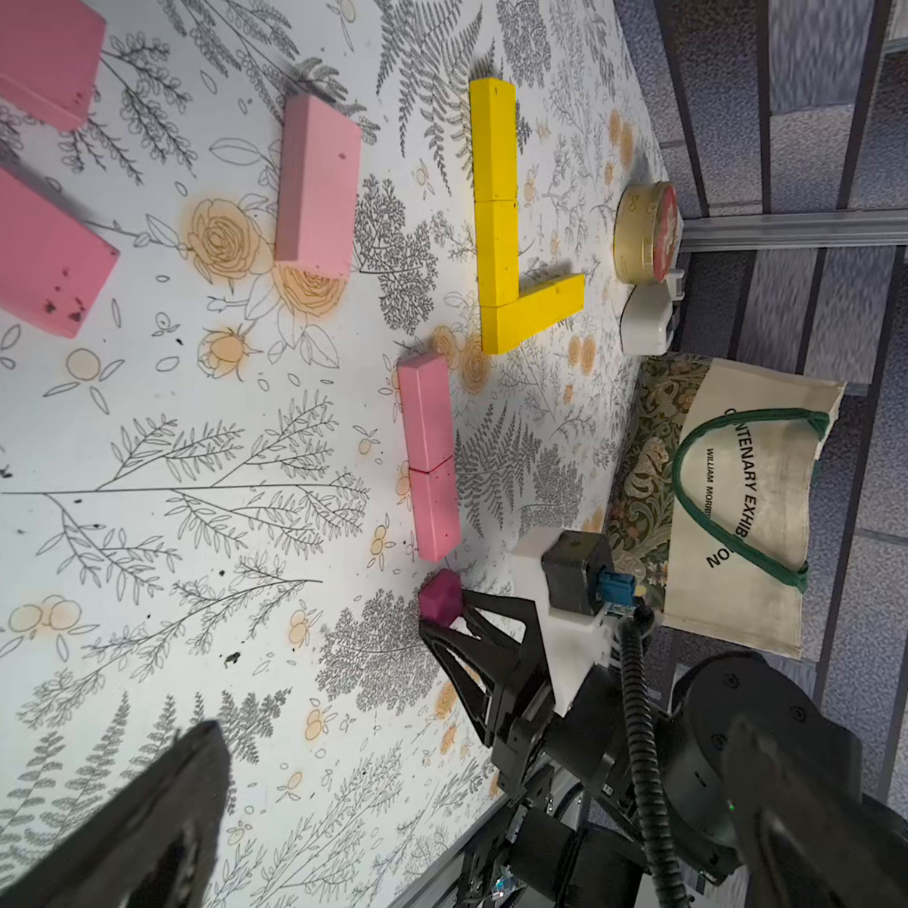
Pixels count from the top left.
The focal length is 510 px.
1. In the camera frame (x right, y forward, z up), what are the coordinates of the black ribbed conduit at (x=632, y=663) if the origin is placed at the point where the gripper's fingertips meet? Use mm.
(71, 130, -38)
